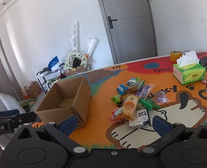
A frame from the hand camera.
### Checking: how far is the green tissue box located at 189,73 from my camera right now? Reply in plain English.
37.6 centimetres or so.

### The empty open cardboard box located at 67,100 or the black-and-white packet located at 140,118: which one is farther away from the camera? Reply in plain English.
The empty open cardboard box, by depth.

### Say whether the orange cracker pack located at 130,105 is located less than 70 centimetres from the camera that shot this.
Yes.

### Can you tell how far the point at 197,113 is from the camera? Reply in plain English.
That's 27.3 centimetres.

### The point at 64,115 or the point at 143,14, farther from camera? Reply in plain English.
That's the point at 143,14.

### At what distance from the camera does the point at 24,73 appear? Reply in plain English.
That's 241.9 centimetres.

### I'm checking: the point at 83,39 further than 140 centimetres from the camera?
Yes.

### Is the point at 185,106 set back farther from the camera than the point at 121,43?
No.

